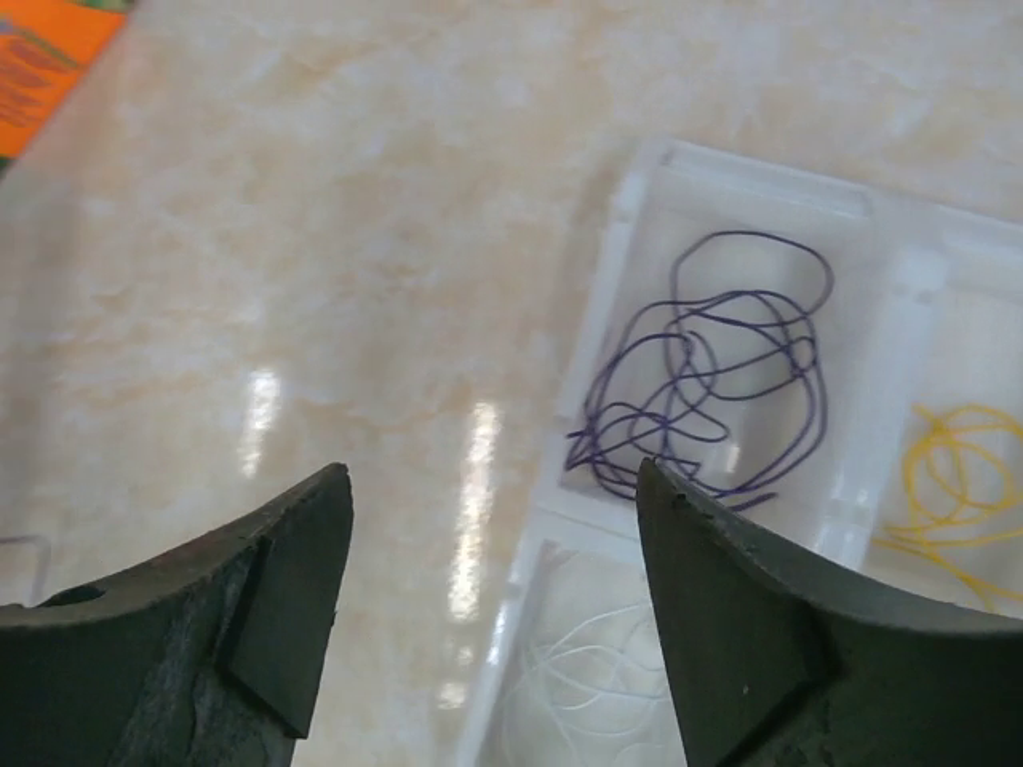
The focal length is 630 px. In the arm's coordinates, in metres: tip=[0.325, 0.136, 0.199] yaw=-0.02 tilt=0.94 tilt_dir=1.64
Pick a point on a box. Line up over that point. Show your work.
Box: at (51, 39)
Going straight down, the gripper lands at: (542, 447)
Error right in the image ~ -0.267 m
Error up in the image ~ 0.223 m
Image right, in the arm's axes = (cos(yaw), sin(yaw)) = (cos(-0.02), sin(-0.02)) = (1.000, -0.020)
Image up, in the arm's axes = (-sin(yaw), cos(yaw)) = (0.020, 1.000)
Move = error right * image right + error up * image up = -0.267 * (1.000, -0.020) + 0.223 * (0.020, 1.000) = (-0.263, 0.228) m
Target = tip + move = (0.325, 0.136) + (-0.263, 0.228) = (0.062, 0.364) m
Length of the move = sqrt((-0.263)**2 + 0.228**2) = 0.348 m
Lined up before the move (within 0.02 m)? 0.348 >= 0.02, so no
